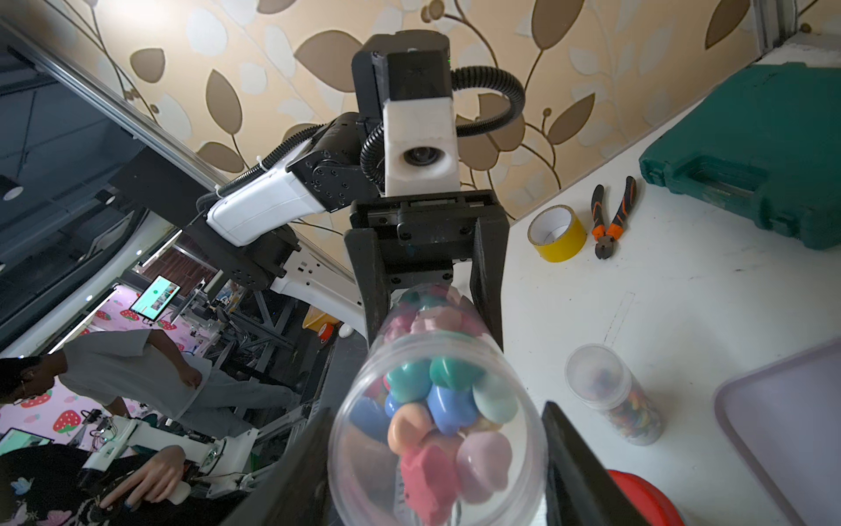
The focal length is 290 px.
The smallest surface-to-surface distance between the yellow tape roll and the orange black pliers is 2 cm.
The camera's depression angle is 28°.
